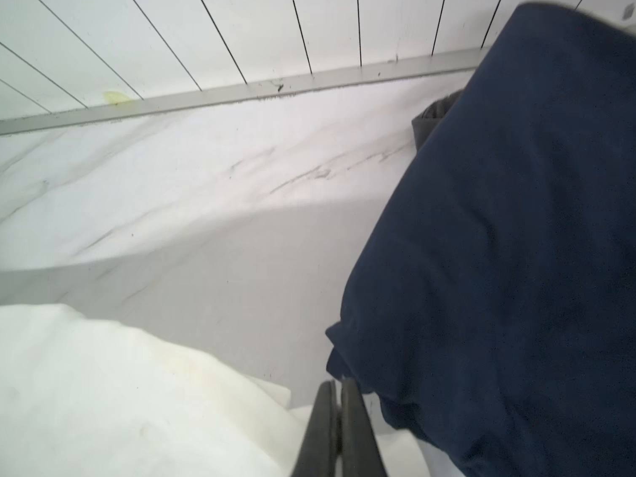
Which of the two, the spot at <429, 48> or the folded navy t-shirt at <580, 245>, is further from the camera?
The spot at <429, 48>.

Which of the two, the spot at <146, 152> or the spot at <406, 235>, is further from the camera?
The spot at <146, 152>.

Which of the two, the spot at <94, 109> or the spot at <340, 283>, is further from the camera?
The spot at <94, 109>.

